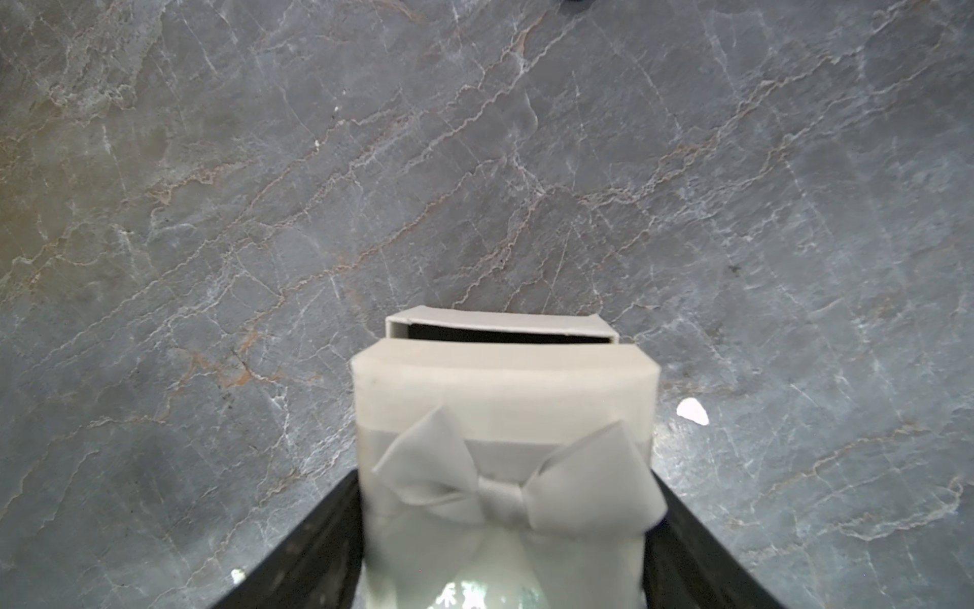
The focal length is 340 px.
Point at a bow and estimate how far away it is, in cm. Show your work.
Location: (590, 498)
Edges: (420, 508), (665, 508)
Size in the image = 665 - 420 = 245 px
Physical size ≈ 5.5 cm
Distance = focal length · physical size / size in the image = 340 · 5.5 / 245 = 7.6 cm
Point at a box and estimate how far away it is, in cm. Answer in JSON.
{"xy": [512, 504], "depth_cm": 7.8}
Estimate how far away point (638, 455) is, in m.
0.075
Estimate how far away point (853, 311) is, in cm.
12.2
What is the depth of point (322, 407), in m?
0.152
